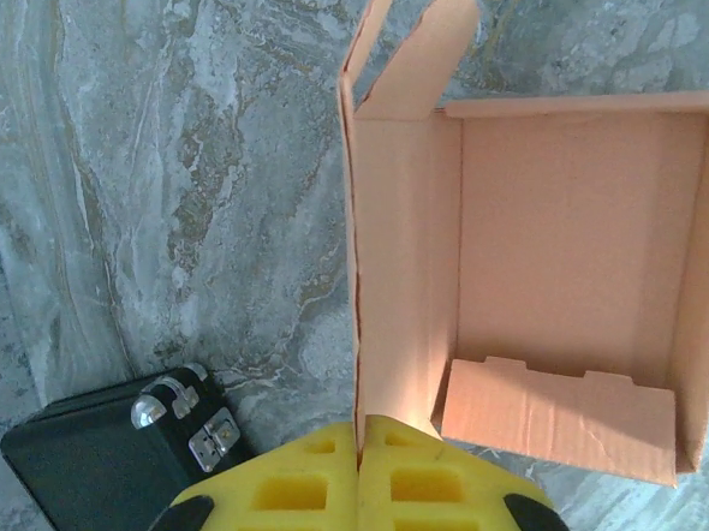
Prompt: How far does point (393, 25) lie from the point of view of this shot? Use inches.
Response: 8.6

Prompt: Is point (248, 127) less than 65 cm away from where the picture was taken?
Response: Yes.

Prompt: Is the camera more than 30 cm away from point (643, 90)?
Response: No.

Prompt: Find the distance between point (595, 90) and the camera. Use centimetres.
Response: 19.9

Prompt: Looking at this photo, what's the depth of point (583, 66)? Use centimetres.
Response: 19.8

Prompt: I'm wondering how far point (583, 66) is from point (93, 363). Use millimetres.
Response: 419

